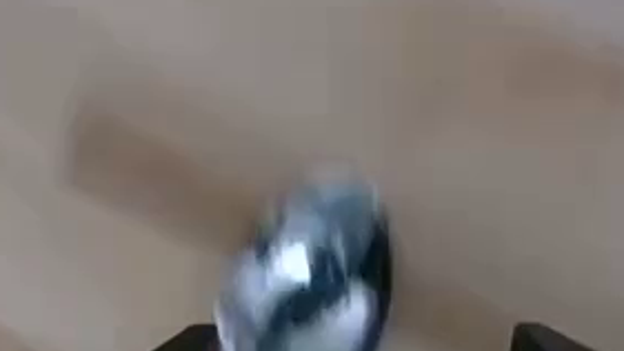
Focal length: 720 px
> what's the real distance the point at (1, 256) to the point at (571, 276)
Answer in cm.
15.6 cm.
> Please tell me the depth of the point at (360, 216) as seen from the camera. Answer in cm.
18.2 cm.
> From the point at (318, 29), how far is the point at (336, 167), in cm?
3.3 cm.
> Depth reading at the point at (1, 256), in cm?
20.4 cm.
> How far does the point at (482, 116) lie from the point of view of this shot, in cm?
17.2 cm.
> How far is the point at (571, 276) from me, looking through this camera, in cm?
17.8 cm.
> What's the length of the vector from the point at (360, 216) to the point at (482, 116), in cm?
3.8 cm.
